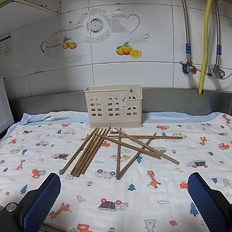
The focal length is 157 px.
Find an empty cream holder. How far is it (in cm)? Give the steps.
Pixel: (113, 105)
Edges: (87, 107), (142, 105)
Size in pixels = √((142 − 87)² + (107 − 105)²) = 55 px
Physical size ≈ 19.1 cm
Depth = focal length × physical size ÷ size in pixels = 157 × 19.1 ÷ 55 = 54.5 cm
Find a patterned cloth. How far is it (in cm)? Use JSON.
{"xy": [148, 201], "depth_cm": 28.6}
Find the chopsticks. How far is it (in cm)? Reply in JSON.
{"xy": [119, 154], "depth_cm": 42.4}
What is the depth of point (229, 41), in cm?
48.4
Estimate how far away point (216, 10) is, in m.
0.406
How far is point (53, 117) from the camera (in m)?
0.645
